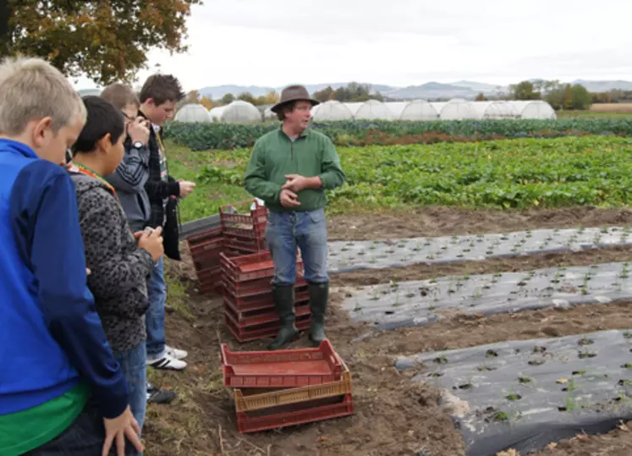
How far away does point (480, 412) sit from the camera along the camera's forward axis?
3457 mm

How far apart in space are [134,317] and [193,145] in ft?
84.6

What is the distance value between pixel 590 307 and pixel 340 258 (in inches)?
114

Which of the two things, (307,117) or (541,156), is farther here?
(541,156)

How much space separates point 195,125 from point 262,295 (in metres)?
33.8

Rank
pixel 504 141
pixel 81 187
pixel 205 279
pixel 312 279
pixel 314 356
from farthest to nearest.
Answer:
pixel 504 141, pixel 205 279, pixel 312 279, pixel 314 356, pixel 81 187

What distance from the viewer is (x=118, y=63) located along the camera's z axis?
64.4 ft

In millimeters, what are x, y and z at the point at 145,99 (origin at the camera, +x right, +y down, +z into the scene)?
(-1141, -863, 4016)

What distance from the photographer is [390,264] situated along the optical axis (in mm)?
6883

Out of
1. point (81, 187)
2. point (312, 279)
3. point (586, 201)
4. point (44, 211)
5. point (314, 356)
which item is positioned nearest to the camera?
point (44, 211)

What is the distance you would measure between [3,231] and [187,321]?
4027 millimetres

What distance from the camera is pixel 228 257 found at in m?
5.77

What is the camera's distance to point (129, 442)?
74.7 inches

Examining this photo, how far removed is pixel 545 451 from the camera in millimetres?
3191

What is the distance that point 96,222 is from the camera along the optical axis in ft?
6.23

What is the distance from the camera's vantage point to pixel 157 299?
3975mm

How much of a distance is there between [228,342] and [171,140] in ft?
90.1

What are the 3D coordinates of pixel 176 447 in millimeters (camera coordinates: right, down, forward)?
(-734, 1157, 3146)

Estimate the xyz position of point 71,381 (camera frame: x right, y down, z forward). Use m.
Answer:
(-0.69, 0.43, 1.69)

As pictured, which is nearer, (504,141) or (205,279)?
(205,279)

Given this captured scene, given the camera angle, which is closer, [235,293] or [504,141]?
[235,293]

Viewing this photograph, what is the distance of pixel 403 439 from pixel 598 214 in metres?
7.59

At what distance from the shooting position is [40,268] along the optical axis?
152 cm
